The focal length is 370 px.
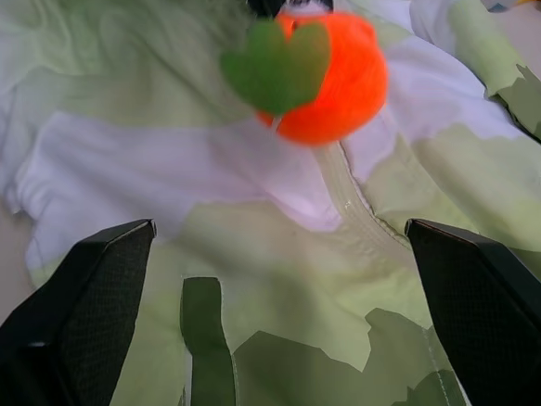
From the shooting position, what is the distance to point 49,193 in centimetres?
18.7

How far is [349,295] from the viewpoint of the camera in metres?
0.174

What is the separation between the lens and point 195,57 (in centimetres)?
24.1

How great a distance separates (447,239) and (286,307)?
0.099 meters

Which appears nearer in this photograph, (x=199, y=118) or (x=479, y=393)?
(x=479, y=393)

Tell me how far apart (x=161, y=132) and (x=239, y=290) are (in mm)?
108

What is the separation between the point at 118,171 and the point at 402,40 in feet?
0.757

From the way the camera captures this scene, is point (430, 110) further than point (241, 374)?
Yes

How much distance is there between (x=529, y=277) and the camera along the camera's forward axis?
6.6 cm

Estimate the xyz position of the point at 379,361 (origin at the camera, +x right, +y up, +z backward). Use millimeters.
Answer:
(47, -68, -159)

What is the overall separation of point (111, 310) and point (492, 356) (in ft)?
0.238

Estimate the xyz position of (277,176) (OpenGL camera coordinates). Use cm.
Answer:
(0.4, 1.5, -20.8)

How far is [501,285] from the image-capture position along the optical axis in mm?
65

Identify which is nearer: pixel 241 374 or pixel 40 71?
pixel 241 374

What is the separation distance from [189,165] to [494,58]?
0.255 m

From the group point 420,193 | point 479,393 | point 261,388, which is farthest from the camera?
point 420,193

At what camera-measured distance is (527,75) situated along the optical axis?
0.299 meters

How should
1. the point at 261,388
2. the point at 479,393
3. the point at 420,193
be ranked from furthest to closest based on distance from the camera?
the point at 420,193, the point at 261,388, the point at 479,393

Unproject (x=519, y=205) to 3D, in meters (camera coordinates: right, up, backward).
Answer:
(0.142, -0.001, -0.213)

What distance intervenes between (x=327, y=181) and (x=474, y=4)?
0.235 m

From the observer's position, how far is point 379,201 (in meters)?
0.211

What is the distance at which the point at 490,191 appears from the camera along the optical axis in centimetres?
21.6

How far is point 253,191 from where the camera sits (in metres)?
0.201
